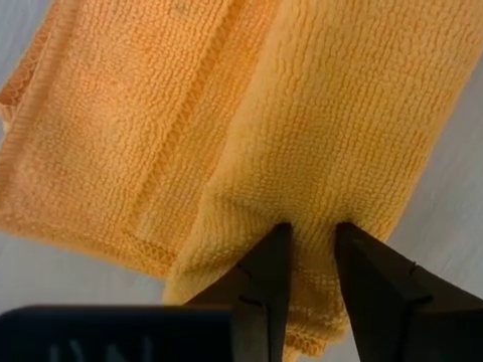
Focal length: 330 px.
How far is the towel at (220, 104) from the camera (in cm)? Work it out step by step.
Real size ≈ 13.0 cm
Opposite edges: (39, 28), (414, 186)
Size in pixels = sqrt((414 - 39)^2 + (186 - 28)^2) = 407 px
Distance = focal length * real size / size in pixels = 330 * 13.0 / 407 = 10.5 cm
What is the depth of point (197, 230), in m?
0.108
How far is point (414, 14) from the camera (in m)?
0.093
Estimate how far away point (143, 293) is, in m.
0.119
